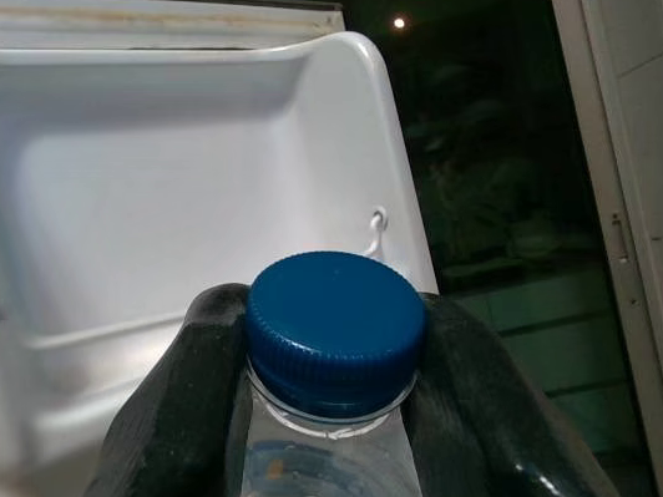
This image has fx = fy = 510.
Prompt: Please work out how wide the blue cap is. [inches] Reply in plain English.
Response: Around 1.0 inches across.

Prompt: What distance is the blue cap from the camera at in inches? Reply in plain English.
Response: It's 3.0 inches away.

